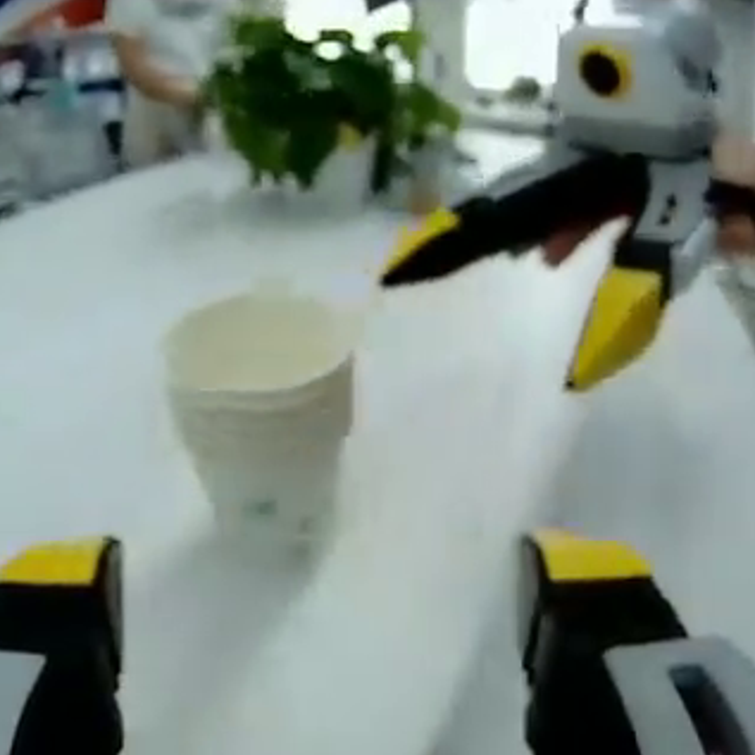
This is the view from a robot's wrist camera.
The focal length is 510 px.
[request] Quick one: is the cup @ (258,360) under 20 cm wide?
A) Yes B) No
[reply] A
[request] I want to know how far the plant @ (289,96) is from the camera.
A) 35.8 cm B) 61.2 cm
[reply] B
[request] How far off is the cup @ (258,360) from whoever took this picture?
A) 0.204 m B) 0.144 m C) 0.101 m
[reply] A
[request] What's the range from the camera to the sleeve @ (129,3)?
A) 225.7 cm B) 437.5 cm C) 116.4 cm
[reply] C
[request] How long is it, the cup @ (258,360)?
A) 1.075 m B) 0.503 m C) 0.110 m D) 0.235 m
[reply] C
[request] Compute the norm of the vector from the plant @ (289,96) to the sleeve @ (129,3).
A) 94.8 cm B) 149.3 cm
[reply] A
